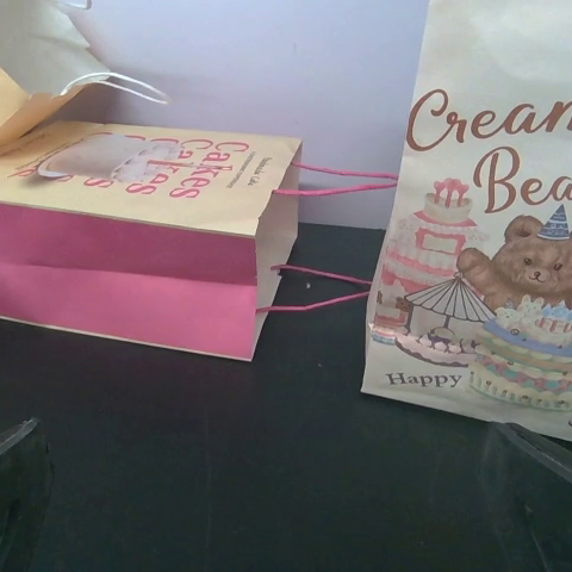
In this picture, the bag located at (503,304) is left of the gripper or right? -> Hmm, right.
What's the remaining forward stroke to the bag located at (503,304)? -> The bag located at (503,304) is 15.0 centimeters ahead.
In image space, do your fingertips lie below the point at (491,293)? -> Yes.
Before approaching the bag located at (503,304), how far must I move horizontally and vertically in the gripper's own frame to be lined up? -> You'd move 12.9 centimeters right and 4.5 centimeters down.
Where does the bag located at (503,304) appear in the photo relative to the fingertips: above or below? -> The bag located at (503,304) appears above the fingertips in the photo.
